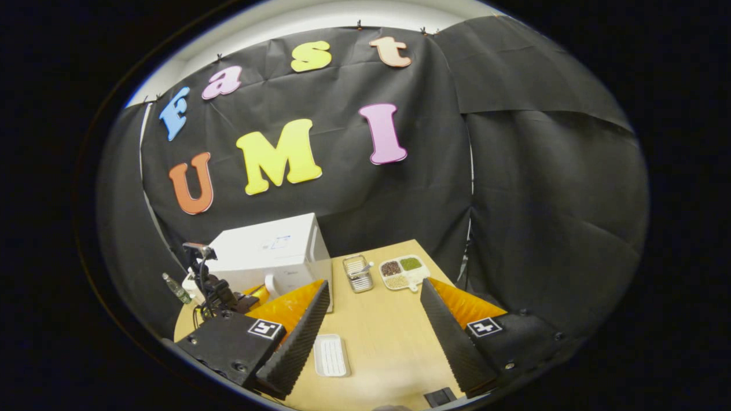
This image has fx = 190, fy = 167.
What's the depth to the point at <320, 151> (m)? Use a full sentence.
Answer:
The point at <320, 151> is at a depth of 0.746 metres.
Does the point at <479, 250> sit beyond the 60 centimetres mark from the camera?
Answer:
Yes.
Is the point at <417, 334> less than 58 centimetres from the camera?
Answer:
Yes.
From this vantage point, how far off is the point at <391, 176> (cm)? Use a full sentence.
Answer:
From the lens, the point at <391, 176> is about 80.9 centimetres away.
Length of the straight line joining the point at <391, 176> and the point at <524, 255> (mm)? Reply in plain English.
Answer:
Straight-line distance, the point at <391, 176> to the point at <524, 255>: 742 millimetres.
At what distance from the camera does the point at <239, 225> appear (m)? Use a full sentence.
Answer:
The camera sees the point at <239, 225> at a depth of 0.732 metres.
